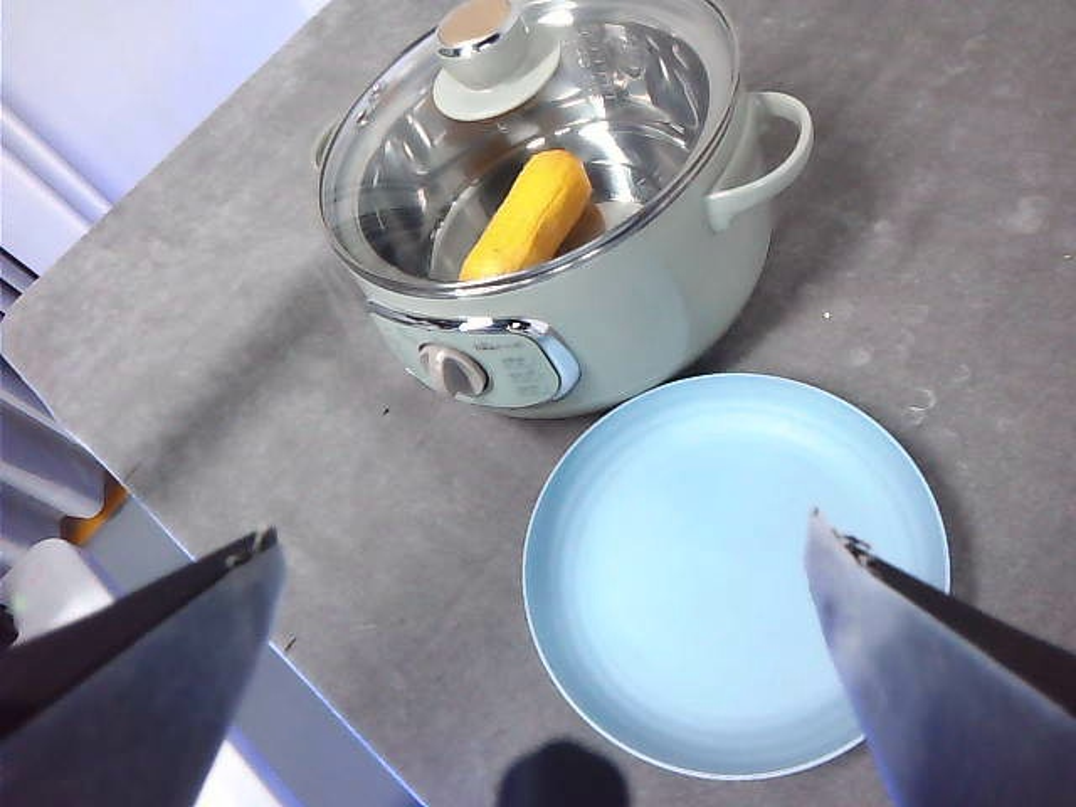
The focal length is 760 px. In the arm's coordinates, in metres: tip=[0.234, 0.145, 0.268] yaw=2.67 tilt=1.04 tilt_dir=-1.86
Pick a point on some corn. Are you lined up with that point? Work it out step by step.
Corn: at (528, 214)
Going straight down, the gripper lands at: (707, 788)
Offset right in the picture ≈ -0.062 m
Offset up in the picture ≈ 0.293 m
Picture right, in the arm's axes = (cos(yaw), sin(yaw)) = (cos(2.67), sin(2.67)) = (-0.891, 0.454)
Picture up, in the arm's axes = (-sin(yaw), cos(yaw)) = (-0.454, -0.891)
Move = offset right × picture right + offset up × picture up = -0.062 × (-0.891, 0.454) + 0.293 × (-0.454, -0.891) = (-0.078, -0.289) m
Goal = tip + move = (0.234, 0.145) + (-0.078, -0.289) = (0.156, -0.144) m
Distance to move = √((-0.078)² + (-0.289)²) = 0.299 m
Lined up (within 0.02 m)? 0.299 ≥ 0.02, so no
